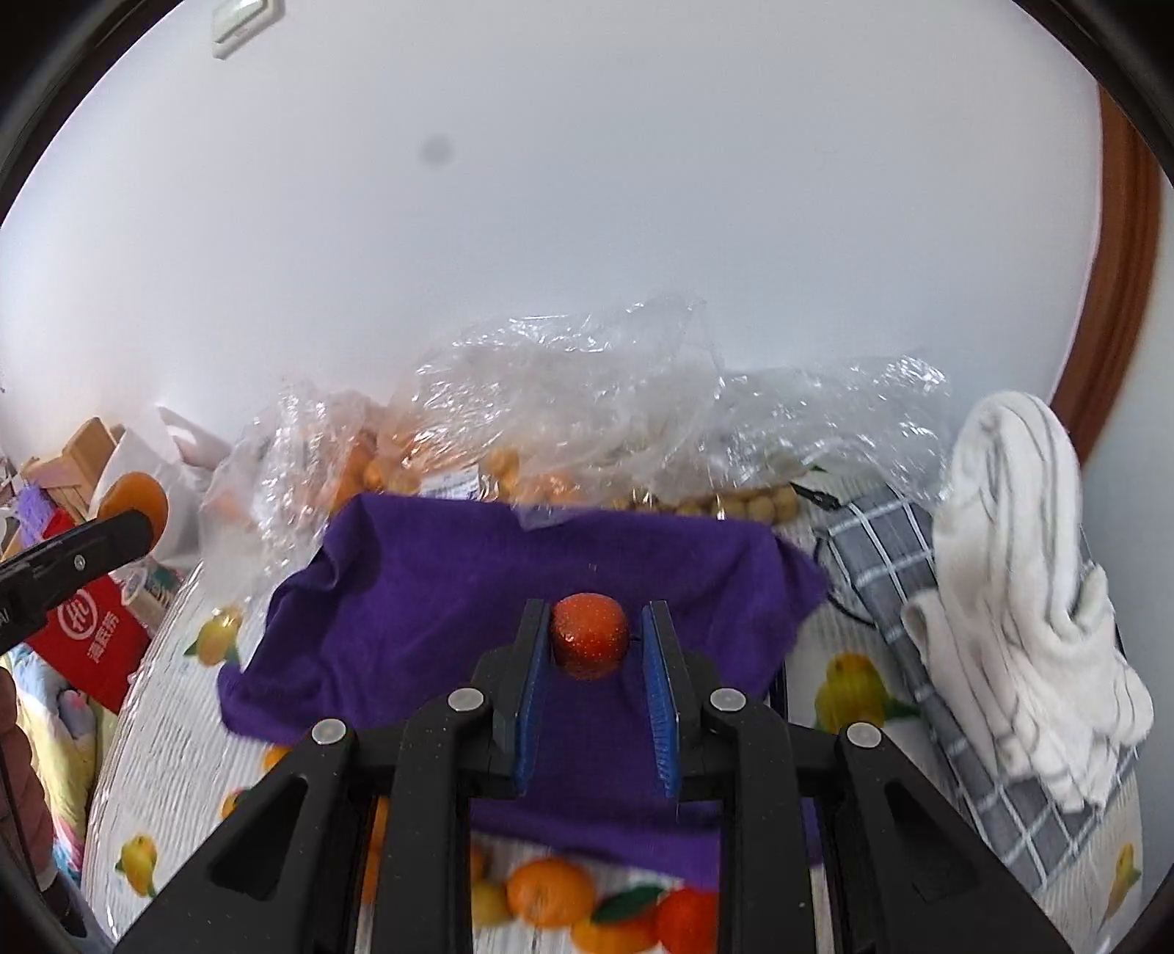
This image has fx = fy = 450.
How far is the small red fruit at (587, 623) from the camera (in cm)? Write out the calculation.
True size ≈ 2.4 cm
Edges: (582, 593), (597, 678)
Size in the image = sqrt((597 - 582)^2 + (678 - 593)^2) = 86 px
Depth = focal length * true size / size in the image = 450 * 2.4 / 86 = 12.6 cm
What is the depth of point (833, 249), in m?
0.272
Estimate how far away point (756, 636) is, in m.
0.243
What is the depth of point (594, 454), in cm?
31.9
